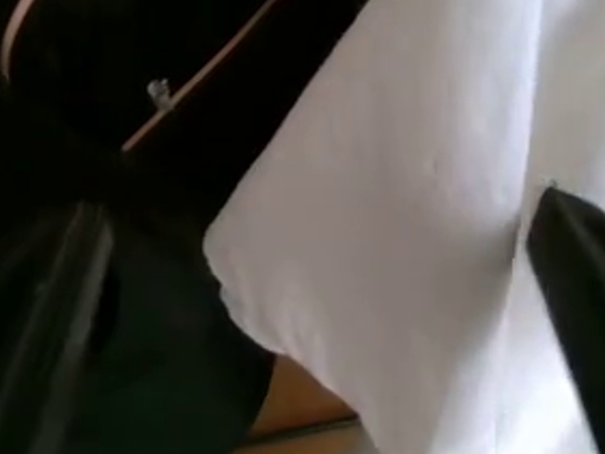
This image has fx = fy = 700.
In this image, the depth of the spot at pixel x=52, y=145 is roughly 0.251 m.
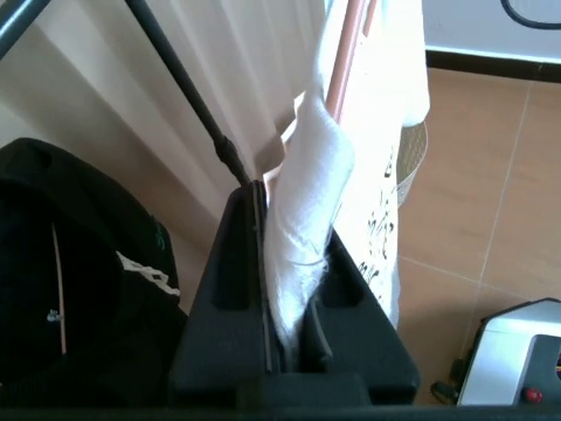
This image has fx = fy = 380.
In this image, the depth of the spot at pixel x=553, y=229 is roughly 1.227 m.
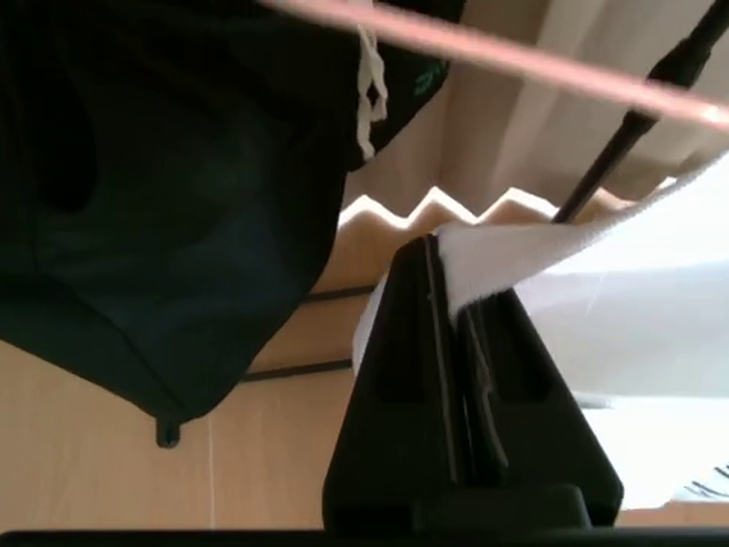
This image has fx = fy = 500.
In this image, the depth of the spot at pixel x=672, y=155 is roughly 0.967 m.
